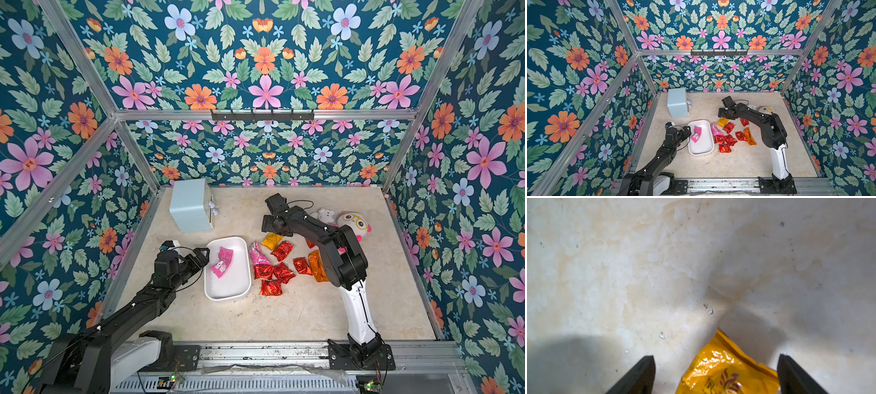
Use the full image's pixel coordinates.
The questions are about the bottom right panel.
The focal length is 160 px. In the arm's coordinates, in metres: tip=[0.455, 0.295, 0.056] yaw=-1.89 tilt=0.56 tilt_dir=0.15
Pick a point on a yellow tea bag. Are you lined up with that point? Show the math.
Yellow tea bag: at (725, 383)
Where the gripper would land: (714, 355)
Gap right in the picture: about 0.009 m
Gap up in the picture: about -0.014 m
Picture right, in the arm's axes = (cos(yaw), sin(yaw)) = (cos(-1.89), sin(-1.89)) = (-0.314, -0.949)
Picture up, in the arm's axes = (-sin(yaw), cos(yaw)) = (0.949, -0.314)
Move = gap right * picture right + gap up * picture up = 0.009 * (-0.314, -0.949) + (-0.014) * (0.949, -0.314) = (-0.016, -0.004) m
Goal = tip + move = (0.455, 0.295) + (-0.016, -0.004) = (0.439, 0.291) m
Distance to move = sqrt((-0.016)^2 + (-0.004)^2) = 0.016 m
Lined up (within 0.02 m)? 0.016 < 0.02, so yes
